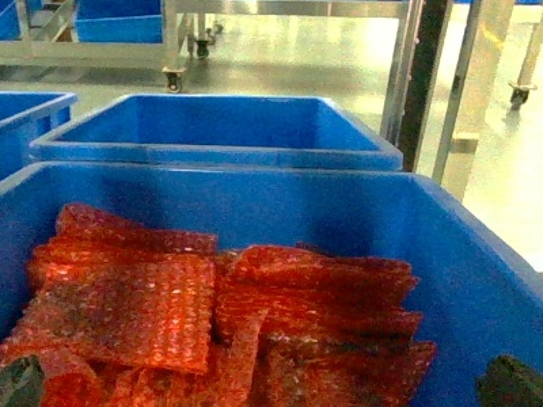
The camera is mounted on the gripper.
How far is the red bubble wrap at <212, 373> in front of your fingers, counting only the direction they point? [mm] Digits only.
184
